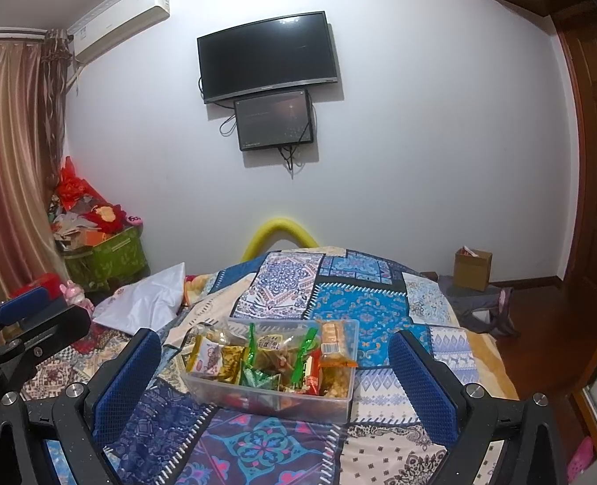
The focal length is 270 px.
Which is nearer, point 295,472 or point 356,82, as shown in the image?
point 295,472

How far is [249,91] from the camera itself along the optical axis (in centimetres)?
123.9

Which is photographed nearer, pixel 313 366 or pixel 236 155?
pixel 313 366

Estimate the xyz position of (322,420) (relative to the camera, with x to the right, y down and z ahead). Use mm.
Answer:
(38, 240, 314)

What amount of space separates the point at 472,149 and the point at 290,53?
1095 mm

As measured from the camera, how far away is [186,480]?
0.220m

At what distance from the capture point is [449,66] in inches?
43.49

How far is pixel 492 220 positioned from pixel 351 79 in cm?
114.2

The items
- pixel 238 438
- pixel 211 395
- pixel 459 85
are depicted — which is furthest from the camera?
pixel 459 85

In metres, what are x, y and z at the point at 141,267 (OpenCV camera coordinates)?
(-1.069, 0.163, 1.643)

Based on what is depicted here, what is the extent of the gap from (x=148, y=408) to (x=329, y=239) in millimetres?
1309

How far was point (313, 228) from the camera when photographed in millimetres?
1531

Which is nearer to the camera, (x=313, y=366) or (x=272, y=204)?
(x=313, y=366)

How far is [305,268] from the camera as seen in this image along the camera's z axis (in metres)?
0.708

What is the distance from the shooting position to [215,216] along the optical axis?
1582 mm

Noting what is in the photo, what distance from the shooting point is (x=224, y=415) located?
341mm

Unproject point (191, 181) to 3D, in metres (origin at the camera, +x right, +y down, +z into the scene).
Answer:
(-0.635, -0.375, 1.523)

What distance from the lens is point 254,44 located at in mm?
1140

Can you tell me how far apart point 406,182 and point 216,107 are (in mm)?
1117

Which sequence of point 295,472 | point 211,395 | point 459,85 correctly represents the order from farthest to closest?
1. point 459,85
2. point 211,395
3. point 295,472

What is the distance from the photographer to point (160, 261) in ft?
5.725

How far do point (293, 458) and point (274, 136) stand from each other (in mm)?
1324

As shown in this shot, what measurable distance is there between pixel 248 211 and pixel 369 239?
2.320 ft
